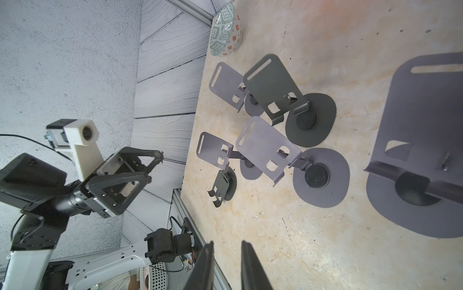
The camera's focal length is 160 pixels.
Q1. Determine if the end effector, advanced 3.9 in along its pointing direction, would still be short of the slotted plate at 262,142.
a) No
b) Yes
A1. b

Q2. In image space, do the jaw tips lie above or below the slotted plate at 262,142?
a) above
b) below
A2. b

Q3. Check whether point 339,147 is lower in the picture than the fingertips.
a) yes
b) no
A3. b

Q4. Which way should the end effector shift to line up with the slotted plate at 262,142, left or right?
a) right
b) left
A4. a

